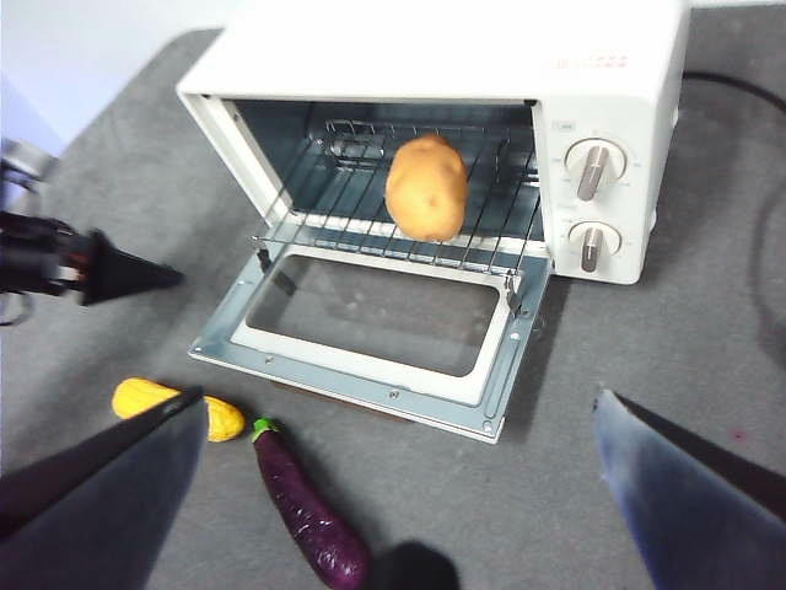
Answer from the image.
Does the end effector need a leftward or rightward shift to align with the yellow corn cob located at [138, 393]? Left, I think.
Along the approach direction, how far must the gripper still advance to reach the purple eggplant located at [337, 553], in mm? Still 166 millimeters.
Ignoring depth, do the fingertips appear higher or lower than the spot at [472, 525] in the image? The fingertips are higher in the image.
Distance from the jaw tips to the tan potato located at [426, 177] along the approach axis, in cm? 29.5 centimeters.
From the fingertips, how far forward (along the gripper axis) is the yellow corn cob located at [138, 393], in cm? Something like 31.4 centimeters.
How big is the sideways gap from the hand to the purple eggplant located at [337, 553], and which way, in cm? For the purple eggplant located at [337, 553]: 4.3 centimeters to the left.
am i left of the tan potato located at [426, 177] Yes.
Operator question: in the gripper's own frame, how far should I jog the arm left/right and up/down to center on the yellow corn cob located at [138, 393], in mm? To center the yellow corn cob located at [138, 393] on the tool axis, the gripper moves 234 millimeters to the left and 190 millimeters down.
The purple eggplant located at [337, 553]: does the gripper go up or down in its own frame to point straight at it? To aim directly at the purple eggplant located at [337, 553], the end effector must shift, in its own frame, down.
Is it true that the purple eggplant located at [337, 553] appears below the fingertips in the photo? Yes.
